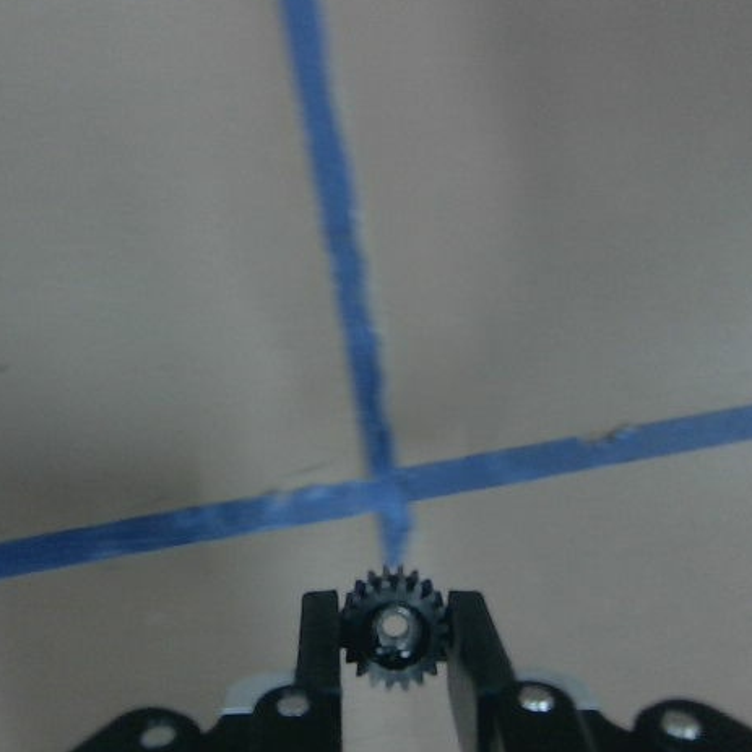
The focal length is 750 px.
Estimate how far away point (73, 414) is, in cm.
19.6
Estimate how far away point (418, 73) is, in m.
0.190
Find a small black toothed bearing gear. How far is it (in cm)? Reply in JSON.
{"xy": [392, 616], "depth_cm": 14.6}
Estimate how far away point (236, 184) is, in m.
0.191
